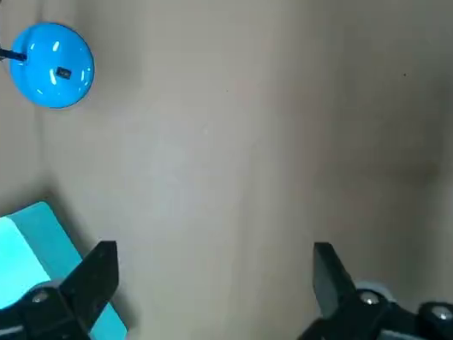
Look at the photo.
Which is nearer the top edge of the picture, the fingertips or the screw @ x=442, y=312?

The fingertips

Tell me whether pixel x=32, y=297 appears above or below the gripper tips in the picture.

Below

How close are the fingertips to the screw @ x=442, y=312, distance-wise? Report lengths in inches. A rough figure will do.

About 4 inches

